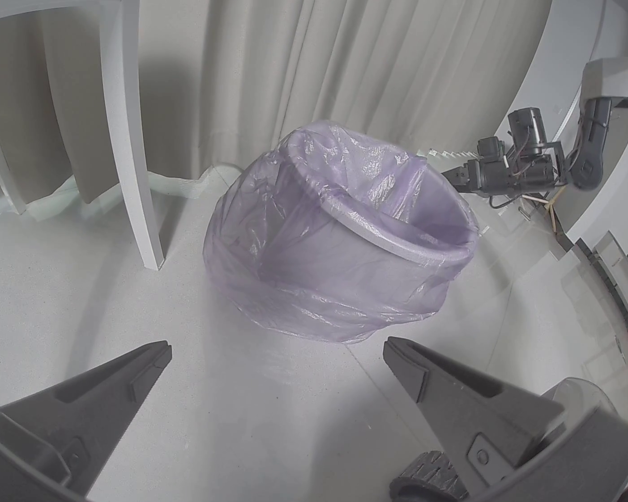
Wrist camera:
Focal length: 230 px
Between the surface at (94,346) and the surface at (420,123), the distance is 128.6 cm.
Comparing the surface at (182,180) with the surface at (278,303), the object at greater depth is the surface at (182,180).
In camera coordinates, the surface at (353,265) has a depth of 19.0 cm.
